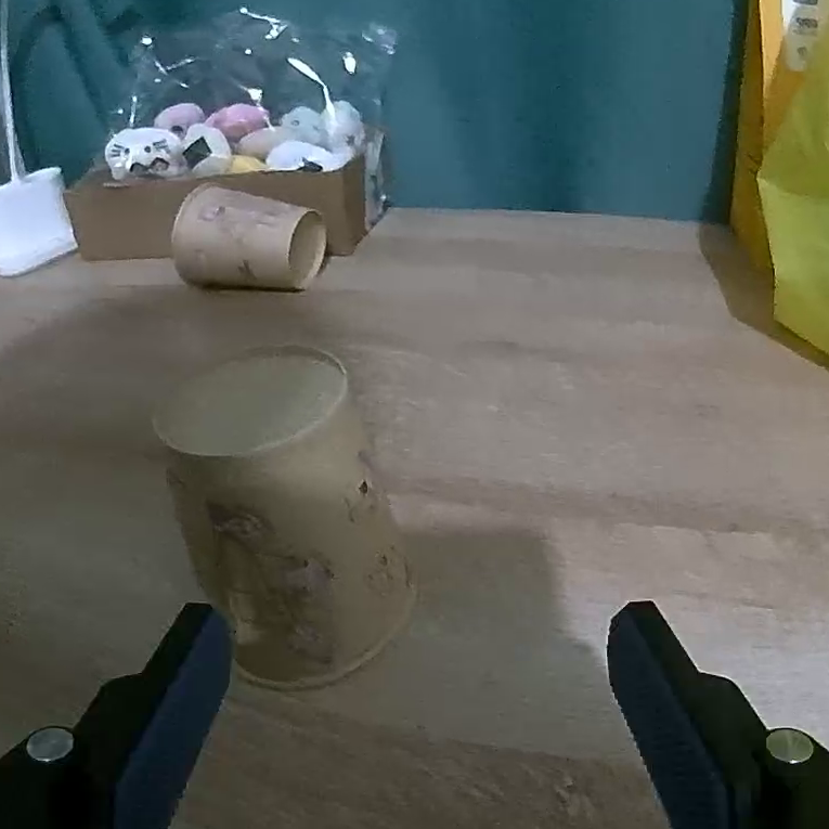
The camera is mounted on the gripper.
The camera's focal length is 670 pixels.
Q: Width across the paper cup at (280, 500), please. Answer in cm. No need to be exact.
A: 6 cm
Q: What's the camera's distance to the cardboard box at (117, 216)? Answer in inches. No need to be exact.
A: 19 in
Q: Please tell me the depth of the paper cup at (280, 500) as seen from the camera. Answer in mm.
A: 160 mm
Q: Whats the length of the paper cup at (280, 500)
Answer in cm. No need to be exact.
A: 10 cm
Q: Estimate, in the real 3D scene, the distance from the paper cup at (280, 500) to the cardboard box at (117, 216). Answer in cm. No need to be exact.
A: 42 cm
